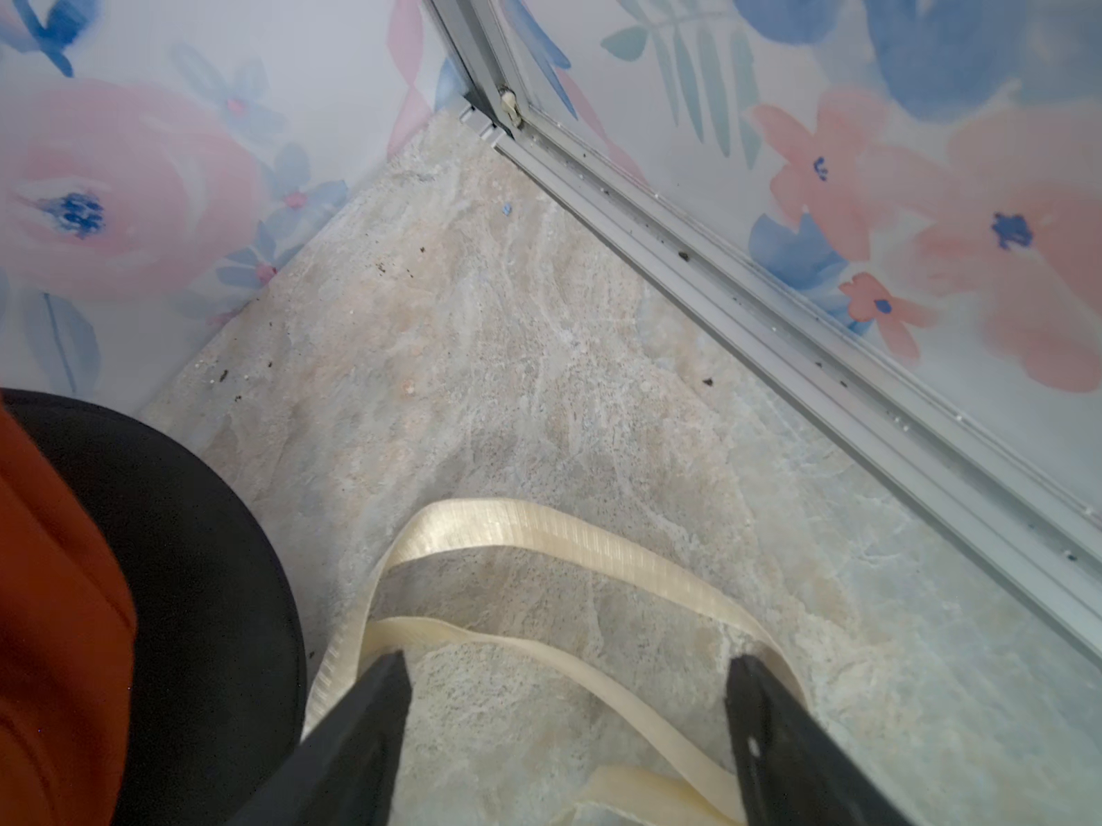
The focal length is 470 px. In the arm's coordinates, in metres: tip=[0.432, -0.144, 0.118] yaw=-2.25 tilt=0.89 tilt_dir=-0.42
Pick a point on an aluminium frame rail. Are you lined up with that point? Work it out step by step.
Aluminium frame rail: pixel (876, 403)
Spot straight below the gripper: (657, 649)
Gap right in the picture ≈ 0.109 m
Gap up in the picture ≈ 0.104 m
Picture right, in the arm's axes = (cos(yaw), sin(yaw)) = (cos(-2.25), sin(-2.25)) = (-0.628, -0.778)
Picture up, in the arm's axes = (-sin(yaw), cos(yaw)) = (0.778, -0.628)
Move = gap right × picture right + gap up × picture up = 0.109 × (-0.628, -0.778) + 0.104 × (0.778, -0.628) = (0.012, -0.150) m
Goal = tip + move = (0.432, -0.144) + (0.012, -0.150) = (0.444, -0.294) m
Length of the move = √(0.012² + (-0.150)²) = 0.150 m
Lined up (within 0.02 m)? 0.150 ≥ 0.02, so no
